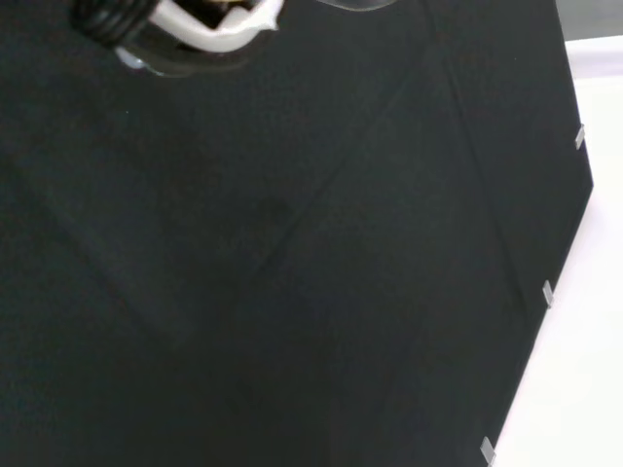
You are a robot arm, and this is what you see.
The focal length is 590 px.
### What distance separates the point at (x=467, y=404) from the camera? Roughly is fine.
713 millimetres

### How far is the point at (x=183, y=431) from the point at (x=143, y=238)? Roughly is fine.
129 millimetres

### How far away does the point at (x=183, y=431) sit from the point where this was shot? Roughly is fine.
384 millimetres

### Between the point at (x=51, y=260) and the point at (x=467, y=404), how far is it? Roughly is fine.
547 millimetres

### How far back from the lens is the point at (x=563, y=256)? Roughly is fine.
949 millimetres

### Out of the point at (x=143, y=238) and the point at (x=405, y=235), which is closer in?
The point at (x=143, y=238)

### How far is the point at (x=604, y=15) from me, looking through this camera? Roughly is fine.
1443 millimetres

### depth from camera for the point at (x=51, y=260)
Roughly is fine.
310 millimetres

